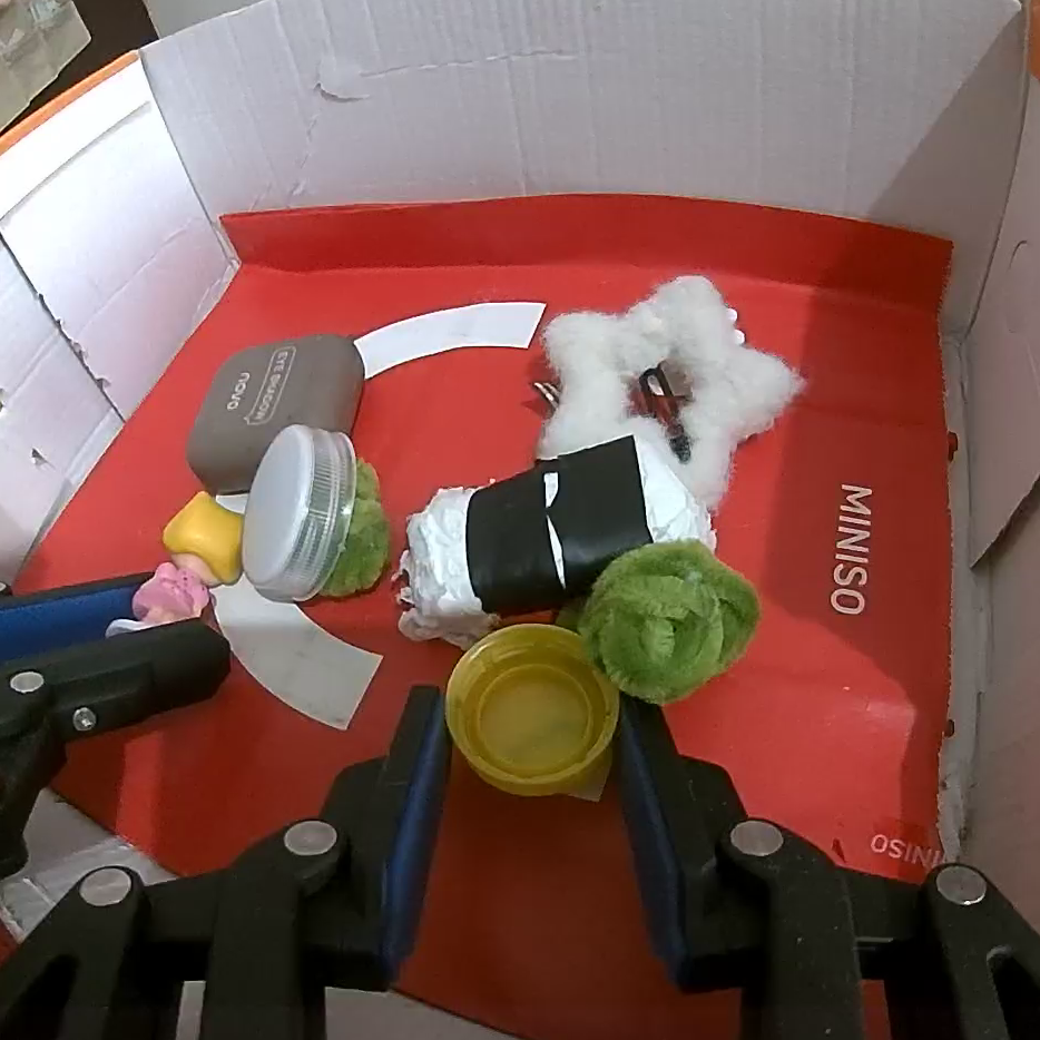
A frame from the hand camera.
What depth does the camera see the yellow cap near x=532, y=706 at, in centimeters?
Maybe 12.2 cm.
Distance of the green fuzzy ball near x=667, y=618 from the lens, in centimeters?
I'd estimate 10.9 cm.
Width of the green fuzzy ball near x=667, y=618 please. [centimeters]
Around 2.7 cm, I'd say.
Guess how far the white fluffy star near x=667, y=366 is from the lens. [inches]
6.5 in from the camera.
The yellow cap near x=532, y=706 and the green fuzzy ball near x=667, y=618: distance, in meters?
They're about 0.031 m apart.
